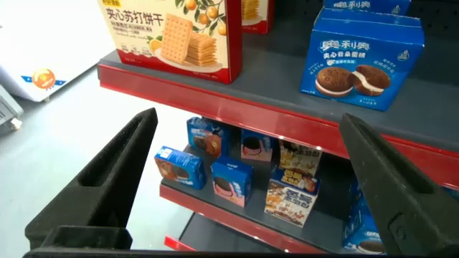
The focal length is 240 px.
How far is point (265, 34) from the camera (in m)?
0.46
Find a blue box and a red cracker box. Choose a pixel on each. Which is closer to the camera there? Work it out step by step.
Blue box: pixel (181, 165), depth ≈ 64.3 cm
Red cracker box: pixel (254, 11), depth ≈ 43.6 cm
Depths: 43.6 < 64.3
Answer: red cracker box
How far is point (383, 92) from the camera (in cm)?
28.6
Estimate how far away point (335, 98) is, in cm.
31.7
